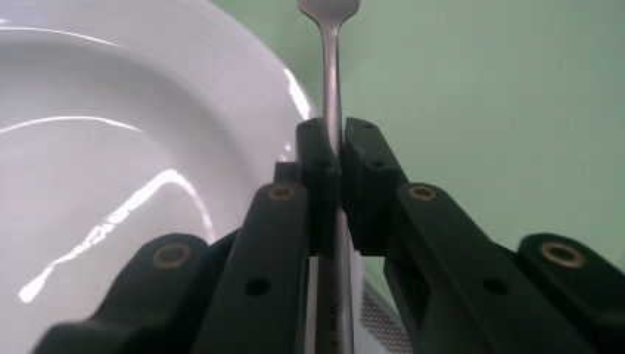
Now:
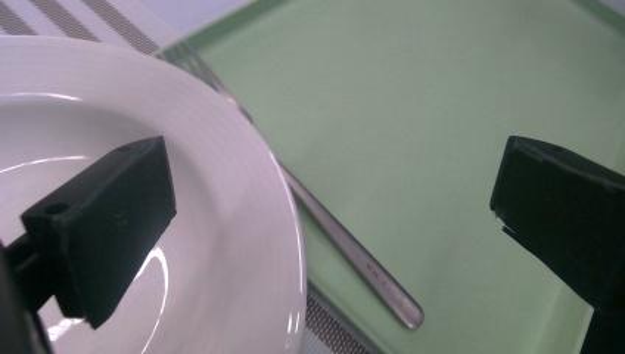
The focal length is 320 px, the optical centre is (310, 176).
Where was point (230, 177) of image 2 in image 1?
[263, 159]
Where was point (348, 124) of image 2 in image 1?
[397, 79]
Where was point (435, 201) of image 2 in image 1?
[484, 180]
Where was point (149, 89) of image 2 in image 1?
[155, 30]
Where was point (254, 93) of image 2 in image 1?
[284, 31]
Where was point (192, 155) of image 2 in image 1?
[214, 126]
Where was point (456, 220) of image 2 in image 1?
[503, 202]
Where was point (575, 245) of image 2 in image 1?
on the gripper
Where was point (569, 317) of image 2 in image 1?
hidden
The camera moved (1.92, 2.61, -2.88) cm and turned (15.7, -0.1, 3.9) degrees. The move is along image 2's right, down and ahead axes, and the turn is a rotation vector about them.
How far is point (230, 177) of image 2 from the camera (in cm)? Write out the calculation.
In image 1: (263, 159)
Lens distortion: small
Without the rotation = (263, 159) rotated by (-15.7, 0.1, -3.9) degrees = (264, 251)
Parallax in y = 251 - 177 = 74 px
Pixels from centre = 251 - 176 = 75 px
Depth = (focal length × move down - pixels from centre × move ahead) / parallax = (320 × 2.61 - 75 × (-2.88)) / 74 = (835.2 - (-216)) / 74 = 1051.2 / 74 = 14.2 cm
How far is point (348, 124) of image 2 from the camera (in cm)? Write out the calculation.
In image 1: (397, 79)
Lens distortion: small
Without the rotation = (397, 79) rotated by (-15.7, 0.1, -3.9) degrees = (390, 164)
Parallax in x = 390 - 348 = 42 px
Pixels from centre = 390 - 310 = 80 px
Depth = (focal length × move right - pixels from centre × move ahead) / parallax = (320 × 1.92 - 80 × (-2.88)) / 42 = (614.4 - (-230.4)) / 42 = 844.8 / 42 = 20.1 cm
